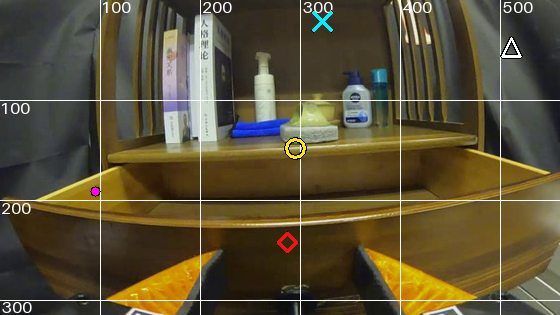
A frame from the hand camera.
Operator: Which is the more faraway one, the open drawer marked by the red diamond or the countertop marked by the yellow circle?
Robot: The countertop.
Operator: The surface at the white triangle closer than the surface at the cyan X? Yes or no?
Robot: No.
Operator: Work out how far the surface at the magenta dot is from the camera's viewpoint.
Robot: Approx. 271 mm.
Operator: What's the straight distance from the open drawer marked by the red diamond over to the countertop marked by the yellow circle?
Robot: Approx. 194 mm.
